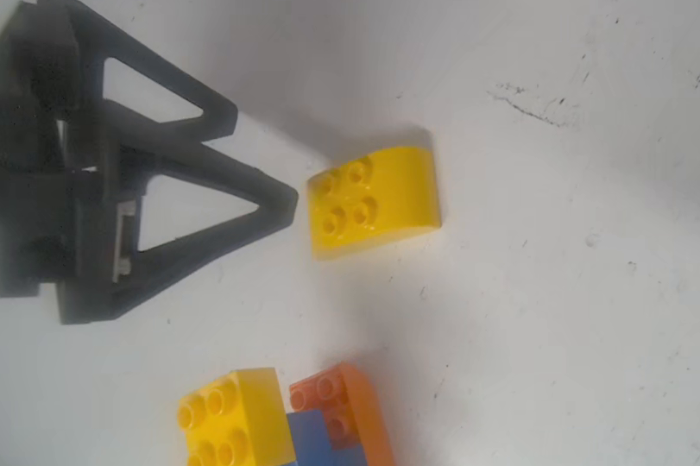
Input: Measure longest side of the studded yellow brick seen at 374,200. I need it in cm. Digits only.
Output: 5.1
